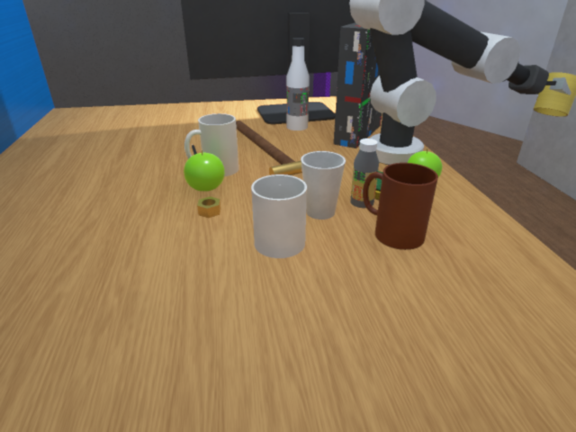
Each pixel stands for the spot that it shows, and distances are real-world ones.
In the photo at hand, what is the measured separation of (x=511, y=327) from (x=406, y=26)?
22.03 inches

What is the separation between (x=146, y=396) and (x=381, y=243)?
40.7cm

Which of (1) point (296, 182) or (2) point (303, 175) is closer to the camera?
(1) point (296, 182)

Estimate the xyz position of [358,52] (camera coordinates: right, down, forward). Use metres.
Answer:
(0.156, -0.361, 0.896)

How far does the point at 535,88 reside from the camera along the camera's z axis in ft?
3.241

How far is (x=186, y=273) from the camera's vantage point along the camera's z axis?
0.593 metres

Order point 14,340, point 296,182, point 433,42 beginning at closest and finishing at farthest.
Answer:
point 14,340, point 296,182, point 433,42

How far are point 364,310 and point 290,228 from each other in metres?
0.160

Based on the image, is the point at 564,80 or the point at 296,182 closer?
the point at 296,182

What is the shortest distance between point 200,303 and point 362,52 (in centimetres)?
65.5

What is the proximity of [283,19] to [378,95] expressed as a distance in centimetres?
39.8

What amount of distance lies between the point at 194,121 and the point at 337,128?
435mm

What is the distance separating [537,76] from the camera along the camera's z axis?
97.5 cm

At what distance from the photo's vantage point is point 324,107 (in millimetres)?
1273

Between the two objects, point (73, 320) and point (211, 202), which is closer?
point (73, 320)

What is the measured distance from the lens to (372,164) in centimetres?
71.2

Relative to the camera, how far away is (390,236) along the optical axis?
2.099ft

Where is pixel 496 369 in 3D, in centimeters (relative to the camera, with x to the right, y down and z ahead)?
(23.1, 17.0, 45.1)

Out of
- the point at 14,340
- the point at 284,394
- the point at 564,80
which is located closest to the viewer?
the point at 284,394

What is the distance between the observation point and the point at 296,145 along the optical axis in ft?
3.365

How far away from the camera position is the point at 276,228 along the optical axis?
0.595m

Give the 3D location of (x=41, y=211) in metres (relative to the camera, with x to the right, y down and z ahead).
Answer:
(-0.452, -0.009, 0.745)

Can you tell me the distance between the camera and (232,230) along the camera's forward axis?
27.15 inches
